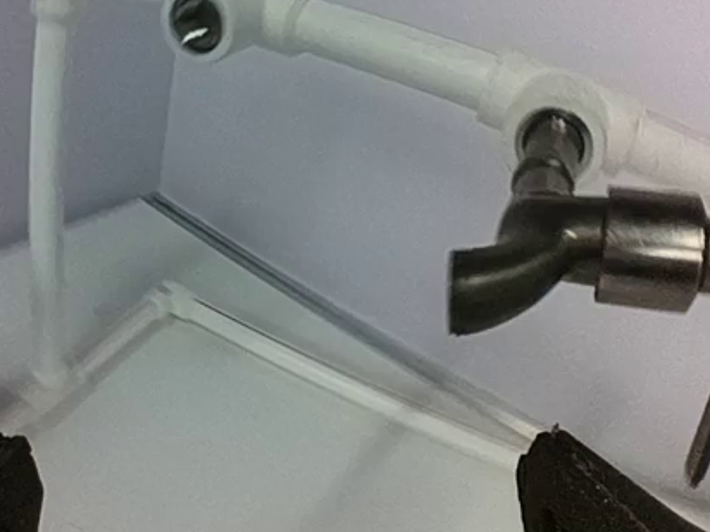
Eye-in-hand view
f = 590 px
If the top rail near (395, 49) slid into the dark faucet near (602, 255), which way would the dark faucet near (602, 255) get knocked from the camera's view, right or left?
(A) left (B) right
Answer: (B) right
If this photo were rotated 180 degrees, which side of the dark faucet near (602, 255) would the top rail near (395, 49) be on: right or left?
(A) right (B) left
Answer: (A) right
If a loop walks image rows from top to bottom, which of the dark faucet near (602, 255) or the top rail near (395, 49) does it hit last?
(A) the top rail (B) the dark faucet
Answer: (B) the dark faucet
